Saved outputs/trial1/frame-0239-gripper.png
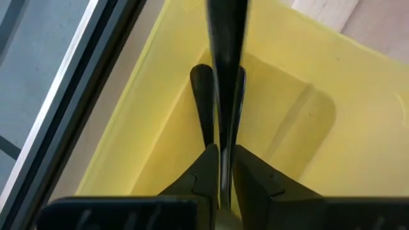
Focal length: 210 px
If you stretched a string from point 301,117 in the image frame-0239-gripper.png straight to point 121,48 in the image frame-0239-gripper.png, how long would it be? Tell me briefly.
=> Estimated: 145 mm.
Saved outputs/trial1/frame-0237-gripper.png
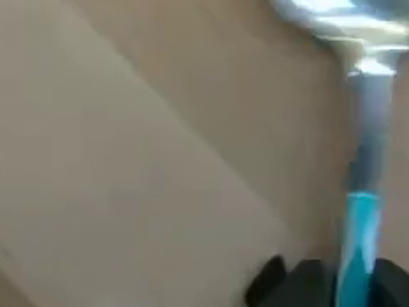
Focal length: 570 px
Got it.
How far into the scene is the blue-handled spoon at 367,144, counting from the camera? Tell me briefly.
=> 93 mm or so.
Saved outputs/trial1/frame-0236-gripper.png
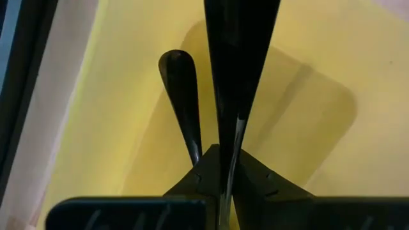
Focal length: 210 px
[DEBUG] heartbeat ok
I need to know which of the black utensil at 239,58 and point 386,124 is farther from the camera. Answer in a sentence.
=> Point 386,124 is the farther one.
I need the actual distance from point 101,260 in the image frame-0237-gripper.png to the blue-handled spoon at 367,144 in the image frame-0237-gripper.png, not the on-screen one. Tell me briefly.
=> Roughly 49 mm in a straight line.
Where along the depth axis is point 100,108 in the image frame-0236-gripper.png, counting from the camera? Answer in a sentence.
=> Its depth is about 128 mm.
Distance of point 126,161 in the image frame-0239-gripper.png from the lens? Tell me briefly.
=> 168 mm.
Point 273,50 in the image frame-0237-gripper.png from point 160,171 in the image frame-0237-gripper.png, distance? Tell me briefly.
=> Straight line: 28 mm.
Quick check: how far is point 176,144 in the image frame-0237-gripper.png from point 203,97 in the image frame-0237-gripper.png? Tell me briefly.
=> About 9 mm.
